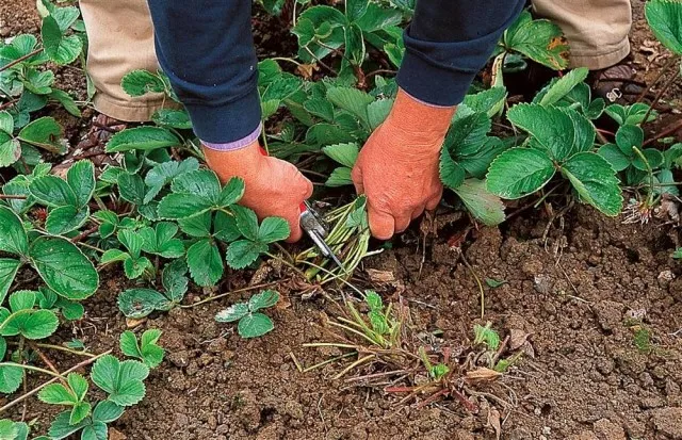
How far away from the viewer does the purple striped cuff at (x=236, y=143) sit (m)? 1.49 meters.
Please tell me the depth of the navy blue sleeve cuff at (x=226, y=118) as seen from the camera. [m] 1.44 meters.
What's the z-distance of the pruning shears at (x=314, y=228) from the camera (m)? 1.63 meters.
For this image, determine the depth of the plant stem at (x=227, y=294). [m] 1.60 meters.
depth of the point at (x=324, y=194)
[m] 1.73 meters.
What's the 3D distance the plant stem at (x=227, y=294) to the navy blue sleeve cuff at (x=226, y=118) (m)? 0.26 meters.
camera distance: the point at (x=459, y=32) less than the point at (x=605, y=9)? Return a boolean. True
